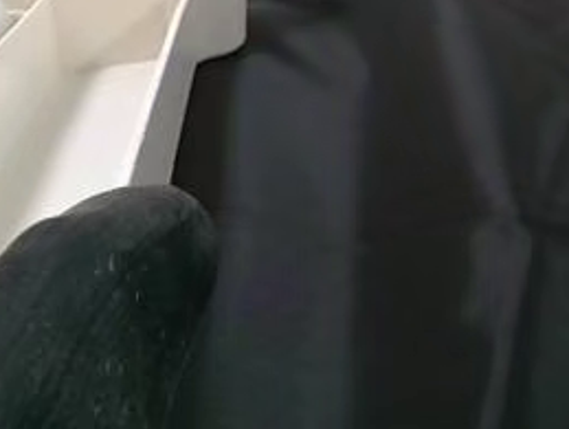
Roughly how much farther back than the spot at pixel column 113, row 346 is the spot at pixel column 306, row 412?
105 millimeters.
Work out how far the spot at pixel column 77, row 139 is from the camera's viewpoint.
296 millimeters.
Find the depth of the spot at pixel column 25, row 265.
77 millimeters.
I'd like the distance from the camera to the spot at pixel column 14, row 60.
293 millimeters.
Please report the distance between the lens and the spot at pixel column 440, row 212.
249 millimeters.
